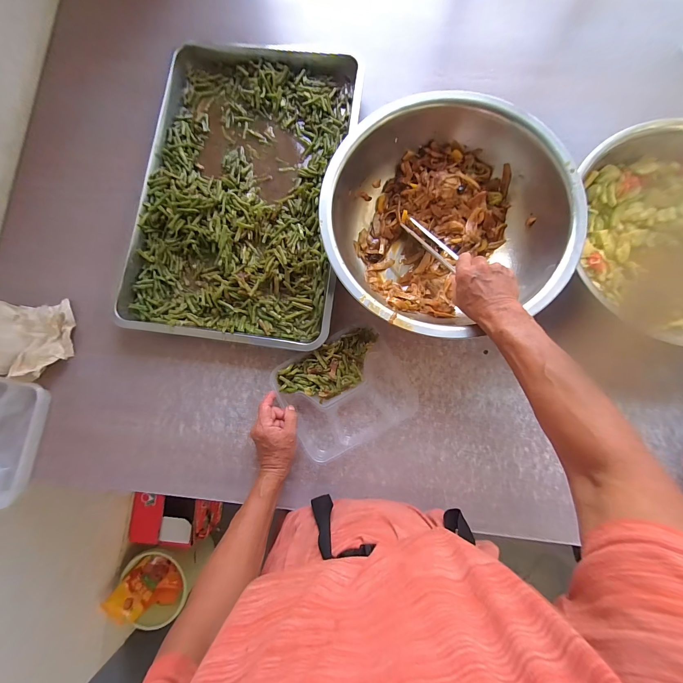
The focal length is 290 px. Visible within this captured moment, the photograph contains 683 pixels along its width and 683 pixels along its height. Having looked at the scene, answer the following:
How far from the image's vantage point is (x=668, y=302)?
49.3 cm

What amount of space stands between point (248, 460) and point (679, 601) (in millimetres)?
501

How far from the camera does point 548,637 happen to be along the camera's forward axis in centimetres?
18.6

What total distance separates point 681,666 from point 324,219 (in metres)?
0.505

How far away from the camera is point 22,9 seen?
1.779 feet

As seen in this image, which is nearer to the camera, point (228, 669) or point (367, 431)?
point (228, 669)

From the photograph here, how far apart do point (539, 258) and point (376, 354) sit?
1.034ft

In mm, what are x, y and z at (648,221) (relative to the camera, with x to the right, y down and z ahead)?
(533, -209, 501)

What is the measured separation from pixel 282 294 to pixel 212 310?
0.425ft

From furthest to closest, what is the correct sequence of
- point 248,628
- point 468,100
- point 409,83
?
point 409,83
point 468,100
point 248,628

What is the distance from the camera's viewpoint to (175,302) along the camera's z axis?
537 millimetres

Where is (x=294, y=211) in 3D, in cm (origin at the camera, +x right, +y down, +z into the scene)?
(-9.0, -24.9, 55.2)

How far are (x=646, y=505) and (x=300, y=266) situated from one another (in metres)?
0.504

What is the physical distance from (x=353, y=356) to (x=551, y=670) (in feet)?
1.257

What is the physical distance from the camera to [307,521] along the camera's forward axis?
0.432 meters

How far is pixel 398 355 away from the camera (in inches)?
20.80

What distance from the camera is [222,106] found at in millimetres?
581

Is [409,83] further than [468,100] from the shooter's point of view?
Yes

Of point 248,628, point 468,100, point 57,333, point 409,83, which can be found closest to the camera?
point 248,628

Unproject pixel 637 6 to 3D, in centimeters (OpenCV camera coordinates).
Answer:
(65.9, -74.7, 64.4)

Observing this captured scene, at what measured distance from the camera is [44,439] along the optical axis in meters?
0.541

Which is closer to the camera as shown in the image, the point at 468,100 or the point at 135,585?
the point at 468,100

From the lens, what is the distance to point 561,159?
44.1 cm
